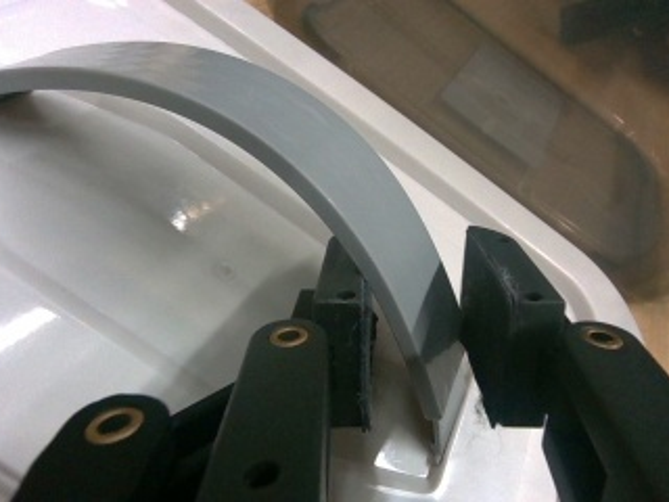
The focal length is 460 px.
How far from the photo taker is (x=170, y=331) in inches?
4.09

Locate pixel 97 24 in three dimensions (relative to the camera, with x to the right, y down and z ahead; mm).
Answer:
(-71, -69, 143)

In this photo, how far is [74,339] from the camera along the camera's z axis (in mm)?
97

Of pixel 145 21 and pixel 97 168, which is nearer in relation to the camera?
pixel 97 168

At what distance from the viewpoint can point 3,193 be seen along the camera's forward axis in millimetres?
107

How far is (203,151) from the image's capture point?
0.12m

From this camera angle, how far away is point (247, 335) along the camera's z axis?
10.7cm

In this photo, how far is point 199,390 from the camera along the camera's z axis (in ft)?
0.31

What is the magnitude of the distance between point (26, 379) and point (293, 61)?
12.6 cm

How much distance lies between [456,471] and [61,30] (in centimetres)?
16.2

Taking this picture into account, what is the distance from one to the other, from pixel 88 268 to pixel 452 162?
0.12 m

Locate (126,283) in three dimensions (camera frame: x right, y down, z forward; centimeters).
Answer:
(-4.6, 0.7, 10.6)

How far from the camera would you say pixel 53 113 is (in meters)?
0.12

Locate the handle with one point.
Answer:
(277, 137)

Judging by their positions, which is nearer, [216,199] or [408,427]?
[408,427]

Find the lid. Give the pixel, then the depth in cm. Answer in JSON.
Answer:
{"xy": [88, 272], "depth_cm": 10.4}

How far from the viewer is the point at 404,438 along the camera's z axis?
0.10 metres
